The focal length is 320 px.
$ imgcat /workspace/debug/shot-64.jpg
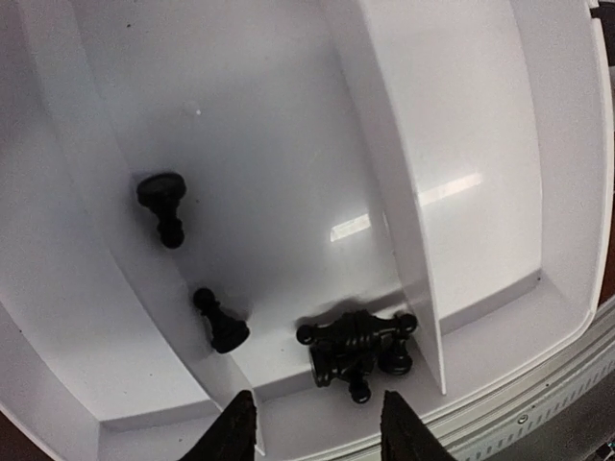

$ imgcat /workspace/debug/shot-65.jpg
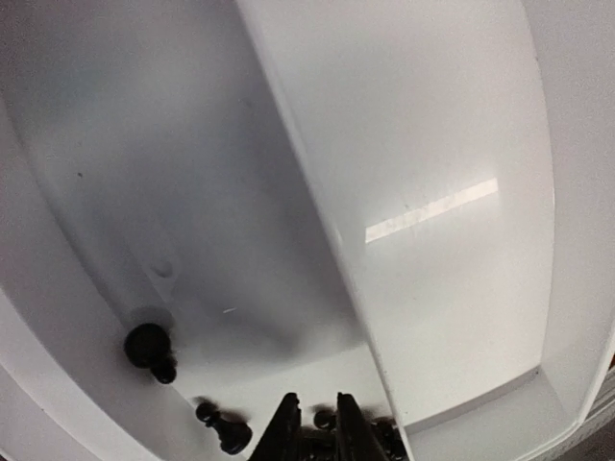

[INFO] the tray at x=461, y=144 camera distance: 81 mm.
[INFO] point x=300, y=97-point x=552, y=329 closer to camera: Point x=300, y=97.
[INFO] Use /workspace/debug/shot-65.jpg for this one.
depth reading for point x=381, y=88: 74 mm.
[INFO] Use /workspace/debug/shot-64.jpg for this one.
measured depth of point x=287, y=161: 103 mm.
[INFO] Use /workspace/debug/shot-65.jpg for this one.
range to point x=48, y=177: 73 mm.
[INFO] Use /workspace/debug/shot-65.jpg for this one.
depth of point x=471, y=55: 71 mm.
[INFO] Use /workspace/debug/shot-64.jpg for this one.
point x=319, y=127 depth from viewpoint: 100 mm.
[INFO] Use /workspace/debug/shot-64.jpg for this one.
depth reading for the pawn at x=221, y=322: 114 mm.
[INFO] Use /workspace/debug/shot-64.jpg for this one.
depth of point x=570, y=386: 208 mm.
